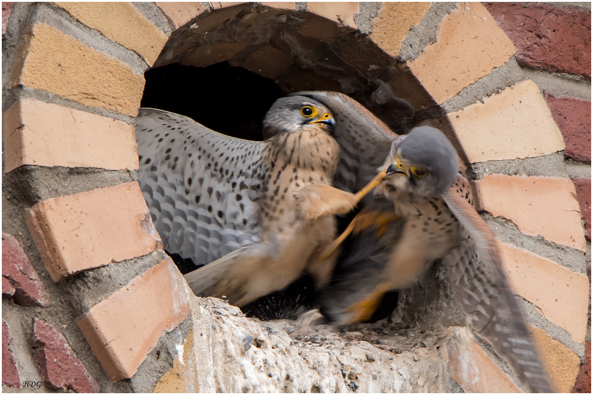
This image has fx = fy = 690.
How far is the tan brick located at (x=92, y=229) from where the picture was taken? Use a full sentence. The tan brick located at (x=92, y=229) sits 23.4 inches from the camera.
